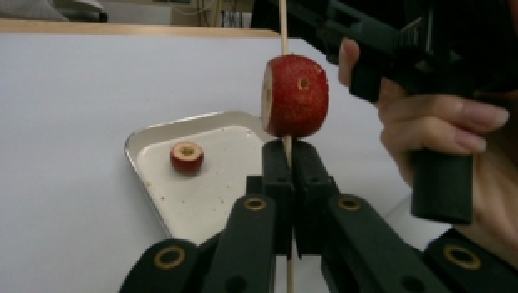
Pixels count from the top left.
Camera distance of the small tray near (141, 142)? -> about 24.7 cm
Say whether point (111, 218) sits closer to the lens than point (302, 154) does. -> no
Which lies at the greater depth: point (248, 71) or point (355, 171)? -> point (248, 71)
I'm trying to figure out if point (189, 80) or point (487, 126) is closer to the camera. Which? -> point (487, 126)
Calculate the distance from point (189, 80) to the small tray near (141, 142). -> about 15.0 cm
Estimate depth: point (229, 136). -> about 29.8 cm
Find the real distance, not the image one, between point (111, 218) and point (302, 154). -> about 16.9 cm
